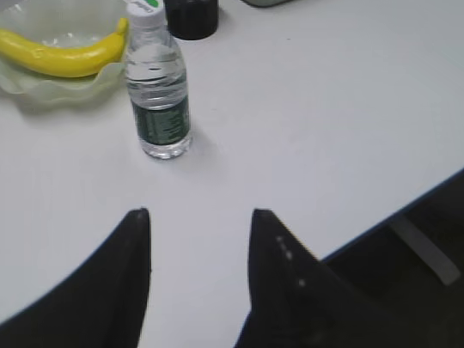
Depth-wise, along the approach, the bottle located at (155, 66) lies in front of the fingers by 10.4 in.
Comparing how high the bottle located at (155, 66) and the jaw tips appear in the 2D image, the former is higher.
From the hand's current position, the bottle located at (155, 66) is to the left.
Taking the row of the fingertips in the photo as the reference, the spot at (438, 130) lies above it.
